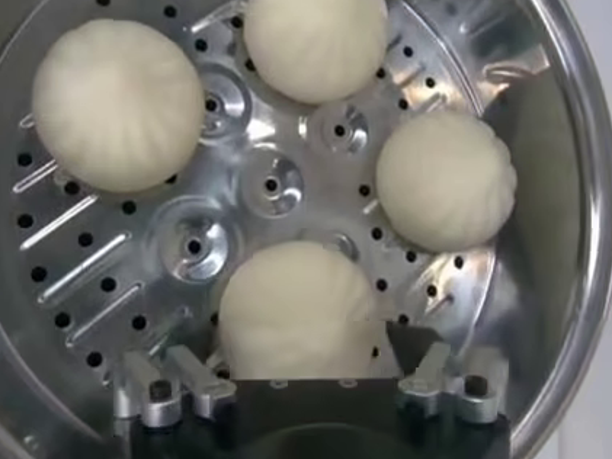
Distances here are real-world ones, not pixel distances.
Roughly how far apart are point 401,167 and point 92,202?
0.502 feet

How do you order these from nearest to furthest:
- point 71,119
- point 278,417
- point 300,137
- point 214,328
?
point 278,417, point 71,119, point 214,328, point 300,137

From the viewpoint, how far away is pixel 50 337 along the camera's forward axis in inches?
8.09

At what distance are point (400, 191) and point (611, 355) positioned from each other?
31.0 centimetres

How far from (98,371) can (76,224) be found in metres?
0.069

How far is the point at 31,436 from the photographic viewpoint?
0.183m

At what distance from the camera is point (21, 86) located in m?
0.213

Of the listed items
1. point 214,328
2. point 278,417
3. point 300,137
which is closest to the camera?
point 278,417

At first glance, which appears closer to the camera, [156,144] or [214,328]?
[156,144]

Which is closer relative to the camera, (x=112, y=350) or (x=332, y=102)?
(x=112, y=350)

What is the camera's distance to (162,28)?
242 mm

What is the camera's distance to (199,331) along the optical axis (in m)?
0.231

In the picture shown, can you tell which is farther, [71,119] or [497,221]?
[497,221]

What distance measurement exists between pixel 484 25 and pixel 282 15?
11.6cm

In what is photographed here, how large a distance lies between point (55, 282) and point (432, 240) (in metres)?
0.185

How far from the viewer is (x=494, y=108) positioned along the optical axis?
0.894 feet

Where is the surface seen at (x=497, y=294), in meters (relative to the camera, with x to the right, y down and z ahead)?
(0.105, 0.035, 0.268)

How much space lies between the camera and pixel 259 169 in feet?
0.810

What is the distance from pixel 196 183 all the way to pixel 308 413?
0.427ft

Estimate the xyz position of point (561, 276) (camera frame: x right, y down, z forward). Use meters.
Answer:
(0.122, 0.023, 0.235)

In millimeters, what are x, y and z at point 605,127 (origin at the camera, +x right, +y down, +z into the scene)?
(140, -48, 230)

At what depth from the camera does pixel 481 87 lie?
276 mm

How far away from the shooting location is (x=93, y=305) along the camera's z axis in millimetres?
215
